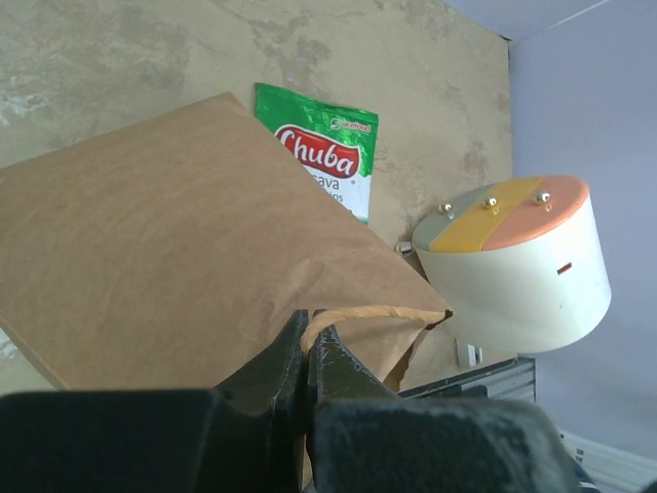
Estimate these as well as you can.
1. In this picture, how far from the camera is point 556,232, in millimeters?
466 millimeters
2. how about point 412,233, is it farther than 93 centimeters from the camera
No
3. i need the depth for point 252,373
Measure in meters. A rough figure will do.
0.09 meters
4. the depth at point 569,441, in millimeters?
832 millimeters
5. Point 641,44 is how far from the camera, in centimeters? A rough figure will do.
74 centimeters
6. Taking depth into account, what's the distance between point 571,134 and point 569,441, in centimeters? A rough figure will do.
65 centimeters
